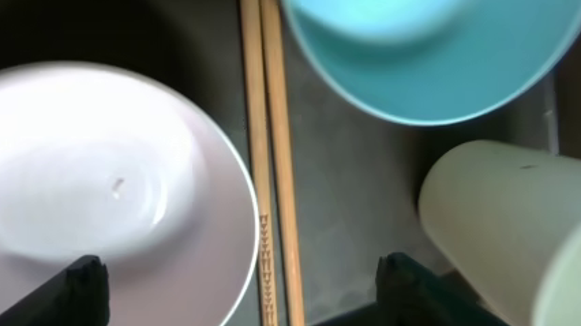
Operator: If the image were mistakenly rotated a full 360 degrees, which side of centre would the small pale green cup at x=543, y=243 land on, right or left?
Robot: right
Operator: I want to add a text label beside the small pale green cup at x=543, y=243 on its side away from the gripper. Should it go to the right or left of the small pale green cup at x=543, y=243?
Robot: right
